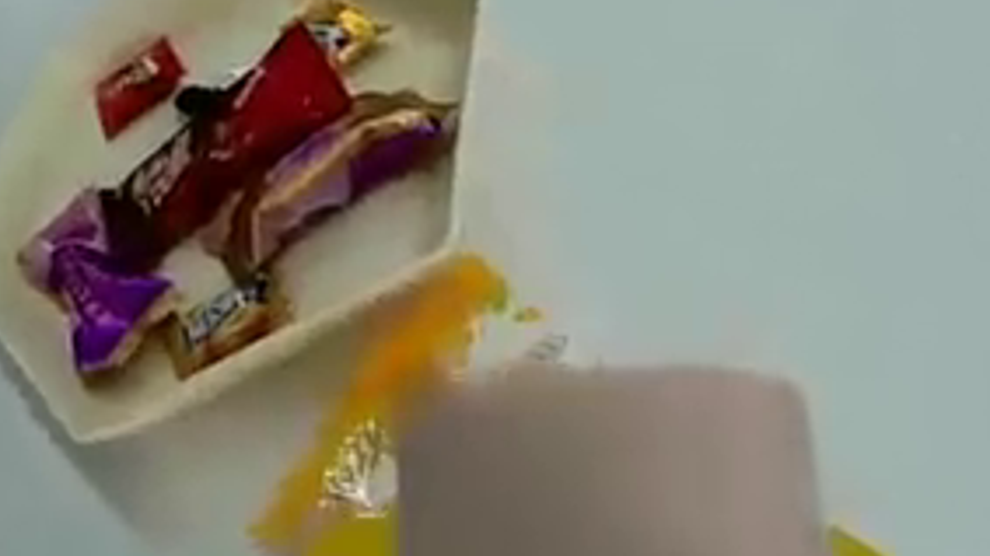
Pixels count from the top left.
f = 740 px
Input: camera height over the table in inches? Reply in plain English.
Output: The camera is at 7.2 in.
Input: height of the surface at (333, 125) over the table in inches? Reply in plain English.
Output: It's 1.0 in up.
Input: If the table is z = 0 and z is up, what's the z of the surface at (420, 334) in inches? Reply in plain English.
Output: Its height is 0.7 in.
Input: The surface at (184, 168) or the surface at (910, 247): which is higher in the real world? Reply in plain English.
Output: The surface at (184, 168) is higher.
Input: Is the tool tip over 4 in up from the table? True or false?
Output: False.
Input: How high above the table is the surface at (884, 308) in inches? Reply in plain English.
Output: Its height is 0.0 in.
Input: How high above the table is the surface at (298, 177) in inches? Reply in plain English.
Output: It's 0.9 in up.
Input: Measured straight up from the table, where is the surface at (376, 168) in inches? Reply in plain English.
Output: It's 0.6 in up.
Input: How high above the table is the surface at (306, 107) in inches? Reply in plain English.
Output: Its height is 1.1 in.
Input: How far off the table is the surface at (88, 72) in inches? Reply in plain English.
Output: Its height is 0.7 in.
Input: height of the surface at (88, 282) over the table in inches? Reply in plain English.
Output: It's 0.9 in up.
